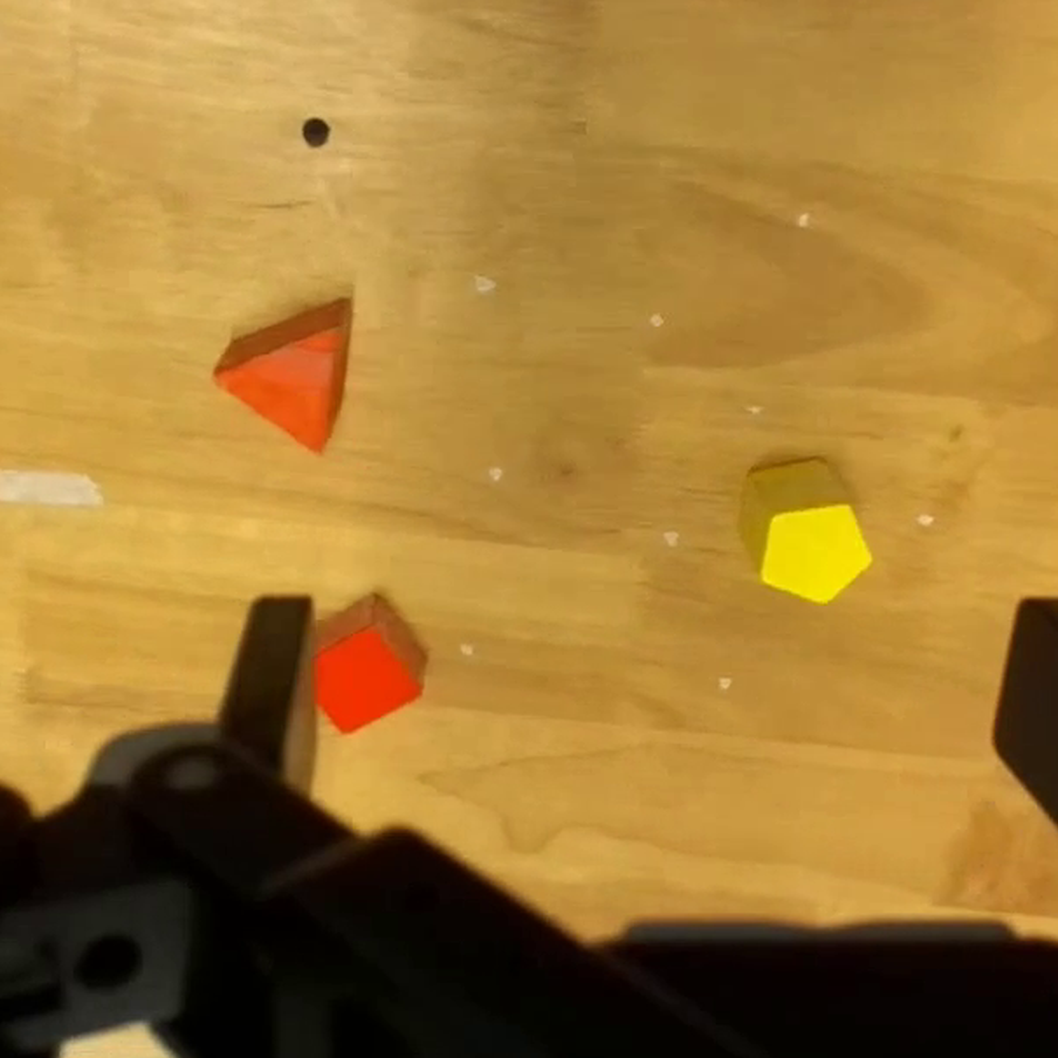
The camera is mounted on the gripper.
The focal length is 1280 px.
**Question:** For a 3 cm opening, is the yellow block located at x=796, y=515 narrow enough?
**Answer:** no

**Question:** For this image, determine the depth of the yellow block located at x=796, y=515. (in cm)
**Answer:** 46.9 cm

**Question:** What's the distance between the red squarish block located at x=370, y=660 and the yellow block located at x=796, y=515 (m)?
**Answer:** 0.173 m

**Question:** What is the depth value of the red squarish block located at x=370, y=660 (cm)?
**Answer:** 51.1 cm

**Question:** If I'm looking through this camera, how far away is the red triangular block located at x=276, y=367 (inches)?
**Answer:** 17.7 in

